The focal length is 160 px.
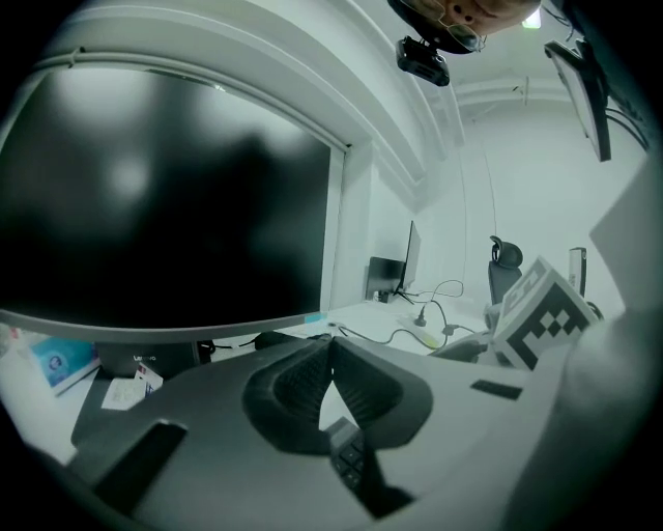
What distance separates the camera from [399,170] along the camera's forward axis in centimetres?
119.7

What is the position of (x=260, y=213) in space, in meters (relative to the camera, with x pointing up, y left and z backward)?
(0.061, 0.087, -0.176)

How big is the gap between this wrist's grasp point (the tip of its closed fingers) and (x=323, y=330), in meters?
0.368

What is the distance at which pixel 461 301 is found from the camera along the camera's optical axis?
102.7 centimetres

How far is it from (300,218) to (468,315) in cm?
97.5

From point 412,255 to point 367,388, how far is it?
0.958m

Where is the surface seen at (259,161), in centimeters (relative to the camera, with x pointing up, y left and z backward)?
(12.9, 9.2, -16.7)

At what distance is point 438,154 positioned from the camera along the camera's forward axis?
3.525ft

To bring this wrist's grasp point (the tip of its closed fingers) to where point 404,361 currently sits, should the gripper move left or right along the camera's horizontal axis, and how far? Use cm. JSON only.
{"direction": "right", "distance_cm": 2.8}

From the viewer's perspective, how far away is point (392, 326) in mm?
512

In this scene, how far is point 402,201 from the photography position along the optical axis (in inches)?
49.00

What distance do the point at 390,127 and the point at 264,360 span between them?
1.415m

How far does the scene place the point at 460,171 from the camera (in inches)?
48.43

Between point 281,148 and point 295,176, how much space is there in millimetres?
46

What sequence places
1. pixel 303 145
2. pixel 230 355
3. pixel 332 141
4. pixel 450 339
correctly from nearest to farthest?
1. pixel 303 145
2. pixel 230 355
3. pixel 450 339
4. pixel 332 141

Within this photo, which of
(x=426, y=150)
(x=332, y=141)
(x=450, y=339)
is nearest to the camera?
(x=450, y=339)

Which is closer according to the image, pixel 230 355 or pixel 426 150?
pixel 230 355

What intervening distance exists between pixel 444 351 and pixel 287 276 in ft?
0.780

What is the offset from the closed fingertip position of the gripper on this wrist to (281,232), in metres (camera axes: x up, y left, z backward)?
(0.094, 0.075, -0.088)

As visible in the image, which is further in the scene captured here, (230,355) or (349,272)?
(349,272)

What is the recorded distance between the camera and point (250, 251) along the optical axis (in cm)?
17.0

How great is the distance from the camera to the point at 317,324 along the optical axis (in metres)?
0.486

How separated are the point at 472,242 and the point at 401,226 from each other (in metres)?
0.763

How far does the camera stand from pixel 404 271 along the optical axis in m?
0.766

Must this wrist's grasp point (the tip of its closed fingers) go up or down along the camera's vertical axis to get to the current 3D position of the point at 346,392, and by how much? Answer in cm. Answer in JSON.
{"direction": "down", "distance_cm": 3.1}

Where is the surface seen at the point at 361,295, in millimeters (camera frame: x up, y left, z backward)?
(-173, -157, -832)

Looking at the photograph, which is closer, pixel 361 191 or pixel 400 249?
pixel 361 191
